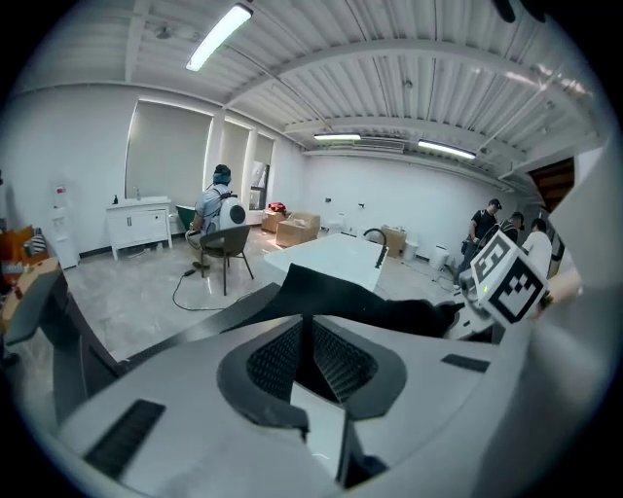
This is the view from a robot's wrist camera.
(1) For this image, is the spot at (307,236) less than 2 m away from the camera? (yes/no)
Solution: No.
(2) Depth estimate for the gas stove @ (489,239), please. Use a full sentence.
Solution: I don't see any gas stove in this image.
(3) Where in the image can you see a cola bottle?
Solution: I can't answer that: there isn't a cola bottle in the photo.
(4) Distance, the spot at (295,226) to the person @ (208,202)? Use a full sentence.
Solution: The actual distance between the spot at (295,226) and the person @ (208,202) is close to 1.67 m.
